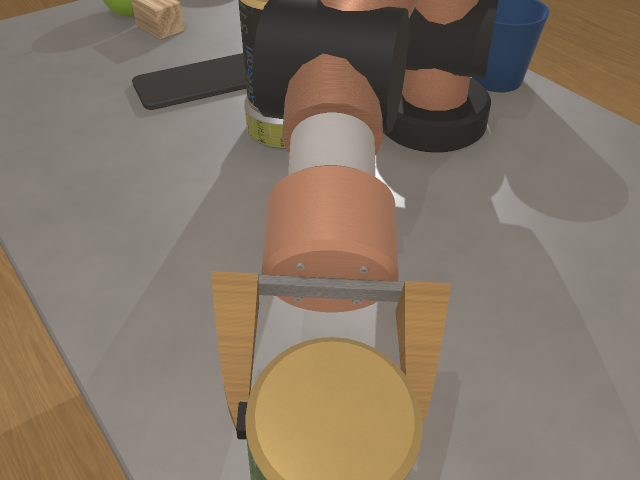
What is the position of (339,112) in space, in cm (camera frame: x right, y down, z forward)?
(1.2, -7.9, 41.6)

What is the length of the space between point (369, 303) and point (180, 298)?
183 millimetres

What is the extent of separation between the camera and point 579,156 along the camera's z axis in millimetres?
649

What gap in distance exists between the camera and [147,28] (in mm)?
851

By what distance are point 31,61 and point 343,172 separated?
58.7cm

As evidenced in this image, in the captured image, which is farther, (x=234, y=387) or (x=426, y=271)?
(x=426, y=271)

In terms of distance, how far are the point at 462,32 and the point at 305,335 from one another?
297 mm

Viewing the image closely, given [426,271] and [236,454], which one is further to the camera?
[426,271]

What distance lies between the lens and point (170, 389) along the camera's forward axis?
455mm

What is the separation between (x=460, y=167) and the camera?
25.11 inches

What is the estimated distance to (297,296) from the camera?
1.238 ft

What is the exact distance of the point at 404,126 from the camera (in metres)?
0.65

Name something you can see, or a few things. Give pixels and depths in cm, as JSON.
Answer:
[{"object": "block", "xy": [159, 17], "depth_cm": 82.4}]

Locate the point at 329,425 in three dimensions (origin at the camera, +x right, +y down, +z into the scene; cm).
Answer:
(0.4, 7.6, 27.6)

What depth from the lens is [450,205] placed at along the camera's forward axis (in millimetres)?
596

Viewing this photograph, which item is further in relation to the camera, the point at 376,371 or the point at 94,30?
the point at 94,30

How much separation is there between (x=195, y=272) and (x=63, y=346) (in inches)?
4.42

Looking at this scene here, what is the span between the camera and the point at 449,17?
22.76 inches
